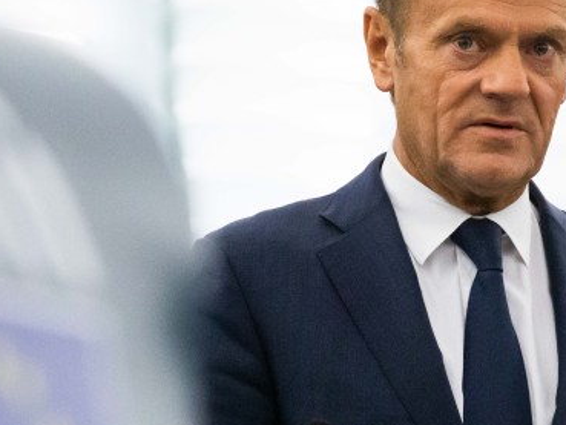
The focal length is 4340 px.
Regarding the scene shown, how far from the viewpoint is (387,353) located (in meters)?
3.87

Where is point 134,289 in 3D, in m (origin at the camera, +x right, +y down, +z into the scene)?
(-0.03, 0.02, 1.01)

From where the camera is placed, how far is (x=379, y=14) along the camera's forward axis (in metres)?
4.22

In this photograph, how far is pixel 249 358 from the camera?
393 centimetres

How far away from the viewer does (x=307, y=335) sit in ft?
13.0

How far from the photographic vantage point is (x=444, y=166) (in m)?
3.99

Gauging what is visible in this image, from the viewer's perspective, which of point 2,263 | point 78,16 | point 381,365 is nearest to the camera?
point 2,263

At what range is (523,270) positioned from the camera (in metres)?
4.04

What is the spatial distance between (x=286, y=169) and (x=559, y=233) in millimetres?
16565

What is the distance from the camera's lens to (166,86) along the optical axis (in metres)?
20.6

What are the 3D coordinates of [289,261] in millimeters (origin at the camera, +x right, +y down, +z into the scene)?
(6, 46, 4063)

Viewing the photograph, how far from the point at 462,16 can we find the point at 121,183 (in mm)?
2920

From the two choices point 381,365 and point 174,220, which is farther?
point 381,365

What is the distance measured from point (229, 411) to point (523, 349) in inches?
10.8

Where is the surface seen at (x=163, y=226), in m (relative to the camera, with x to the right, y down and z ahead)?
(-0.03, 0.00, 1.05)

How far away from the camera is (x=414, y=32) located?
4051 mm

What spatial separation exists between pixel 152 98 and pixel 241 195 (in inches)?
762

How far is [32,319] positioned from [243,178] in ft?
64.2

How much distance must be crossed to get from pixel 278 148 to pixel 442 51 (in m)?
16.7

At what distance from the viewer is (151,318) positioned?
1.02 meters

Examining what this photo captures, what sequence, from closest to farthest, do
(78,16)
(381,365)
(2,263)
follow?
(2,263)
(381,365)
(78,16)

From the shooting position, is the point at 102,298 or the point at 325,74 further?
the point at 325,74

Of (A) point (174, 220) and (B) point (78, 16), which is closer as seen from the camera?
(A) point (174, 220)
